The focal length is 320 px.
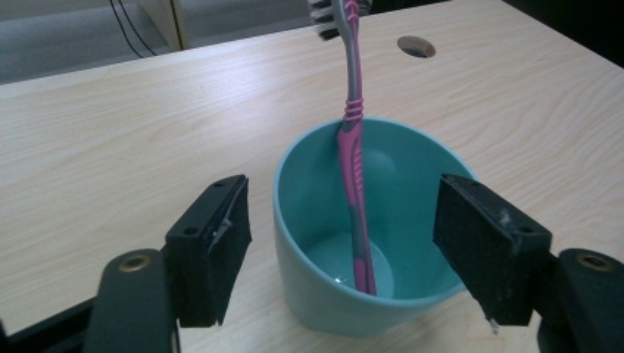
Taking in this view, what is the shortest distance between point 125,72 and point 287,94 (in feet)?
0.507

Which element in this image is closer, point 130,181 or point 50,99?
point 130,181

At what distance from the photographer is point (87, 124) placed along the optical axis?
10.18 inches

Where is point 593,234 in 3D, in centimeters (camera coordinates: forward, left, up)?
(25.4, -22.5, -4.6)

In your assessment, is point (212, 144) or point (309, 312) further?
point (212, 144)

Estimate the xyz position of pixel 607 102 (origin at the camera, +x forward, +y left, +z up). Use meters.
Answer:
(0.376, -0.350, 0.089)

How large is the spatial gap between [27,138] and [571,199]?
1.466ft

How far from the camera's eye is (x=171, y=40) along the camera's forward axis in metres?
1.301

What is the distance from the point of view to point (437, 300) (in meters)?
0.086

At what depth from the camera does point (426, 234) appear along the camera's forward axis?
0.171 metres

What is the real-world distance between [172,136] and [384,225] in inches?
7.23

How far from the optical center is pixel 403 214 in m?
0.182

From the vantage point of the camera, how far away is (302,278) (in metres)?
0.120

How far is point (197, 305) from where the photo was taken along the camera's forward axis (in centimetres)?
7.2

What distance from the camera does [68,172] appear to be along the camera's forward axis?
230 millimetres

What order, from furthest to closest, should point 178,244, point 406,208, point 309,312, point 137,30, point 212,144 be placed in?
point 137,30
point 212,144
point 406,208
point 309,312
point 178,244

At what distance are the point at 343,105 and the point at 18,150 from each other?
26.5cm

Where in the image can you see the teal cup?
(368,243)
